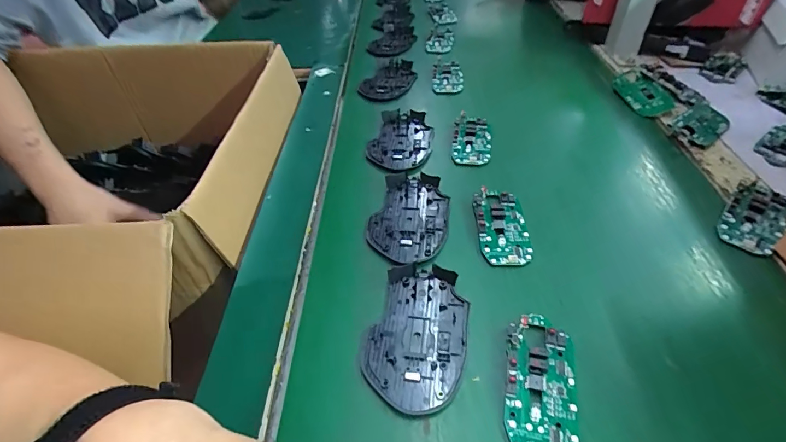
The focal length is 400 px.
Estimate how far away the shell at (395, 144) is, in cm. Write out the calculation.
Endpoints: (367, 142), (432, 142)
Real size ≈ 7.9 cm
Size in pixels = 432 − 367 = 65 px
Depth = focal length × real size ÷ size in pixels = 400 × 7.9 ÷ 65 = 48.6 cm
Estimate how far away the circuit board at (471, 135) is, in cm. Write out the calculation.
Endpoints: (462, 111), (462, 165)
Real size ≈ 6.6 cm
Size in pixels = 165 − 111 = 54 px
Depth = focal length × real size ÷ size in pixels = 400 × 6.6 ÷ 54 = 48.9 cm
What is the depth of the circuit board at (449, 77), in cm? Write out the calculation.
Endpoints: (451, 61), (451, 94)
Real size ≈ 5.0 cm
Size in pixels = 94 − 61 = 33 px
Depth = focal length × real size ÷ size in pixels = 400 × 5.0 ÷ 33 = 60.6 cm
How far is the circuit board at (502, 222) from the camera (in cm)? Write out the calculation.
Endpoints: (495, 190), (508, 266)
Real size ≈ 7.3 cm
Size in pixels = √((508 − 495)² + (266 − 190)²) = 77 px
Depth = focal length × real size ÷ size in pixels = 400 × 7.3 ÷ 77 = 37.9 cm
